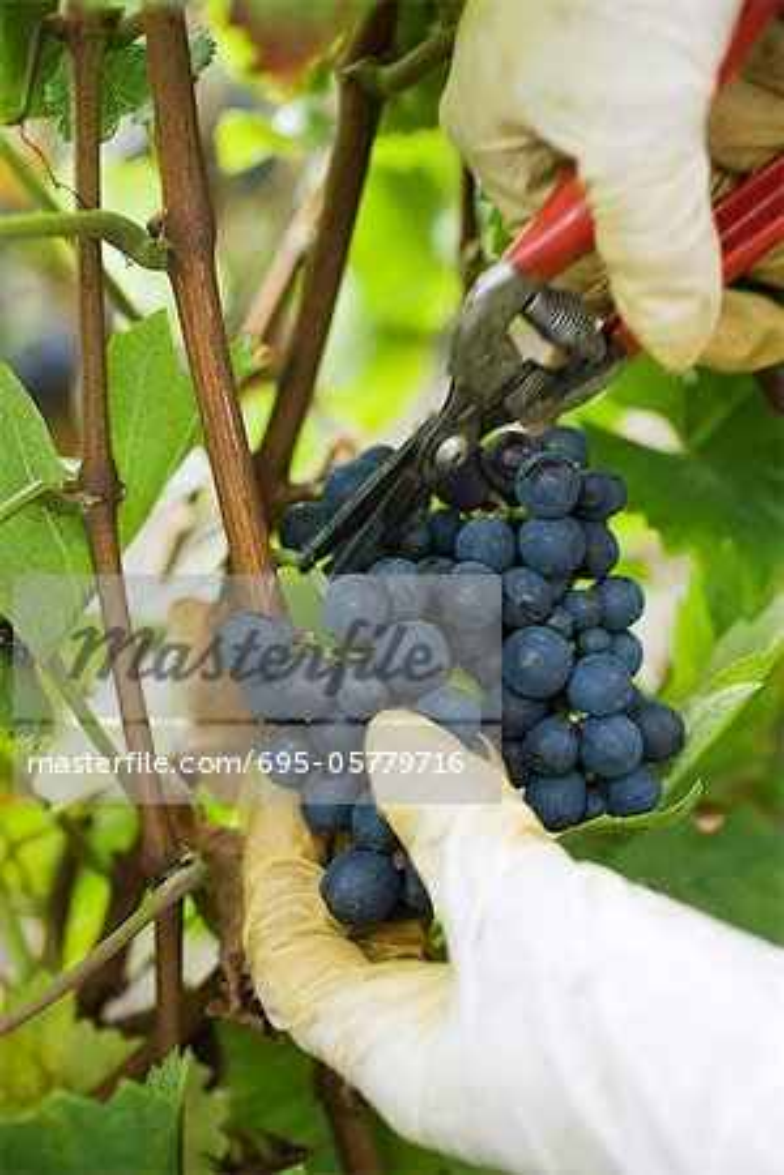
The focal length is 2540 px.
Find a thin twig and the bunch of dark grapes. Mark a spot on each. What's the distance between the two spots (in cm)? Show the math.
Thin twig: at (202, 301), depth ≈ 55.0 cm
Bunch of dark grapes: at (495, 641), depth ≈ 54.4 cm
Offset across the image ≈ 9.7 cm
Depth offset = 55.0 - 54.4 = 0.6 cm
Total distance = √(offset across the image² + depth offset²) = √(9.7² + 0.6²) = 9.7 cm
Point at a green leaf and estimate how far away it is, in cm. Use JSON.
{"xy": [147, 416], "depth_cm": 60.2}
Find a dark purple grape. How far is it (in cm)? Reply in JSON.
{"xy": [361, 889], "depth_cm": 52.9}
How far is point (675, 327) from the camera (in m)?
0.507
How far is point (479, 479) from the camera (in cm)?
56.6
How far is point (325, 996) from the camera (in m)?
0.516
